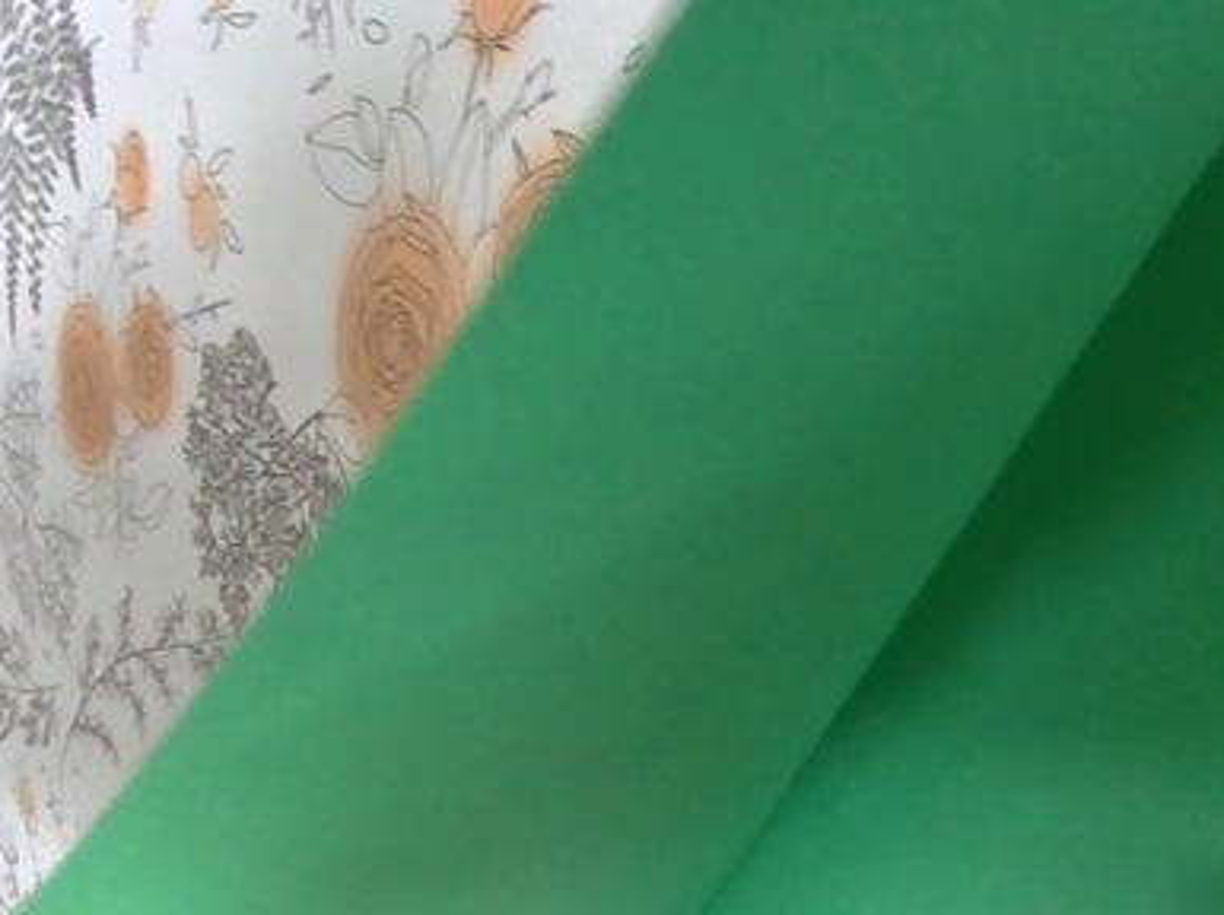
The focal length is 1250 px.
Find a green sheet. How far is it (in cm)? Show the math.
Location: (510, 722)
Endpoints: (492, 297), (907, 602)
Span in pixels = √((907 - 492)² + (602 - 297)²) = 515 px
Real span ≈ 3.4 cm
Distance from the camera = focal length · real span / span in pixels = 1250 · 3.4 / 515 = 8.3 cm
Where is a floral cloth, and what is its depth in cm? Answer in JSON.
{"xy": [170, 160], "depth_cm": 25.0}
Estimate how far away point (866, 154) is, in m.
0.078
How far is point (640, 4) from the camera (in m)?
0.149
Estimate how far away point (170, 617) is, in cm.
27.3
